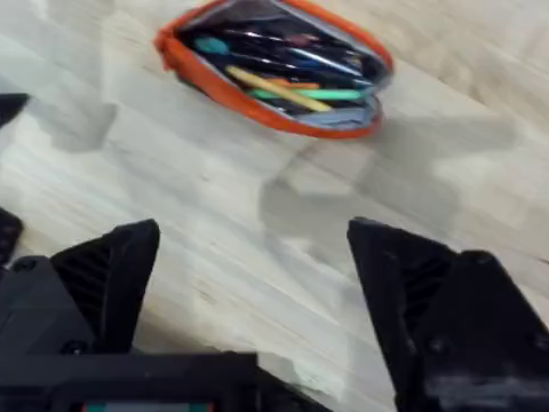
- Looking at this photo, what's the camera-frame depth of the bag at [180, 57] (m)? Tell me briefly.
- Close to 0.37 meters.
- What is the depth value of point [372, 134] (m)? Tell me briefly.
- 0.44 meters from the camera.
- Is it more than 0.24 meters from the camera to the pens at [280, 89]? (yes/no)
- Yes.
